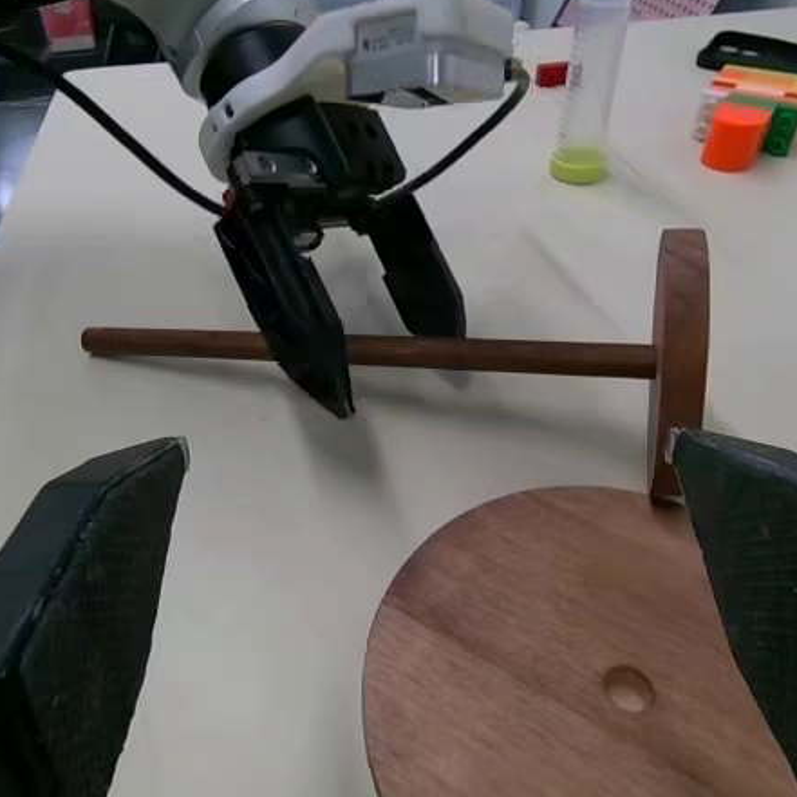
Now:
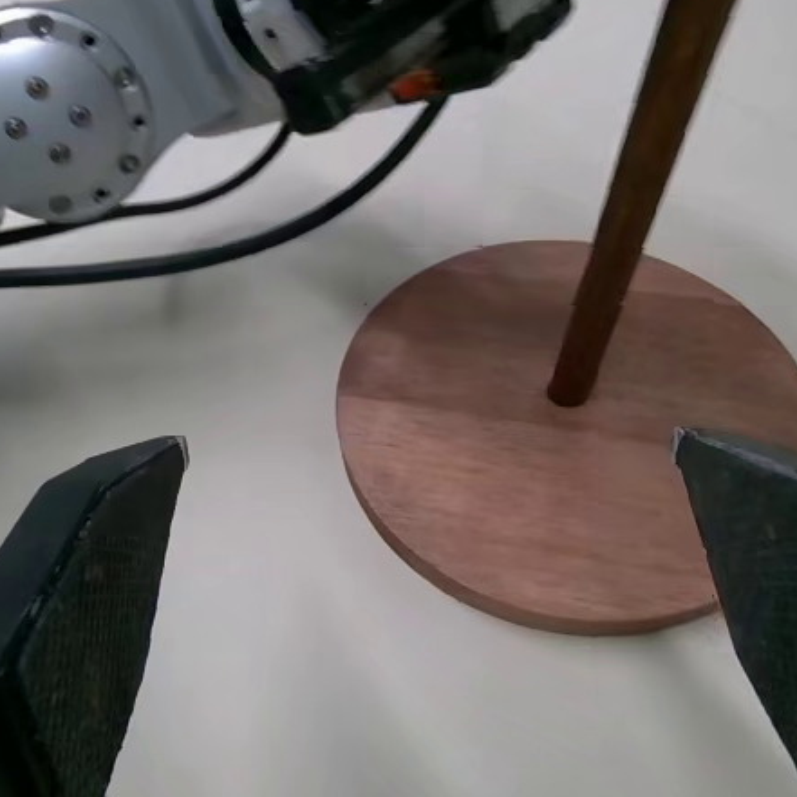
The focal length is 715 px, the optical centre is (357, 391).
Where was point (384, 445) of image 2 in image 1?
[385, 740]
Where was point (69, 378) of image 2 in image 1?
hidden
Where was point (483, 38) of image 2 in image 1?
moved
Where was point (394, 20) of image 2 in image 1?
moved
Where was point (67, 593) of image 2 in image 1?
on the gripper
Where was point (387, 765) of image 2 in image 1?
out of view
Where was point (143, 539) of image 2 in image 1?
on the gripper
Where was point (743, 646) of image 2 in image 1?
on the gripper
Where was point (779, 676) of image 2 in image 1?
on the gripper
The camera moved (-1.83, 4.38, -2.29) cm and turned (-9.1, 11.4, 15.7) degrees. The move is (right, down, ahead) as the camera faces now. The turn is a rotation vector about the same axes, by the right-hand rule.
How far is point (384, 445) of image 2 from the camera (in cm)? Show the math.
Same point in image 1: (385, 740)
Lens distortion: small
With the camera's turn undone = (385, 740) rotated by (9.1, -11.4, -15.7) degrees = (319, 609)
Disparity in y = 609 - 445 = 164 px
Pixels from centre = 609 - 391 = 218 px
Depth = (focal length · move down - pixels from centre · move ahead) / disparity = (715 · 4.38 - 218 · (-2.29)) / 164 = (3131.7 - (-499.22)) / 164 = 3630.92 / 164 = 22.1 cm
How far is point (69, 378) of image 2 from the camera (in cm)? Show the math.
Same point in image 1: hidden, so can't triangulate
Estimated depth ≈ 25.5 cm
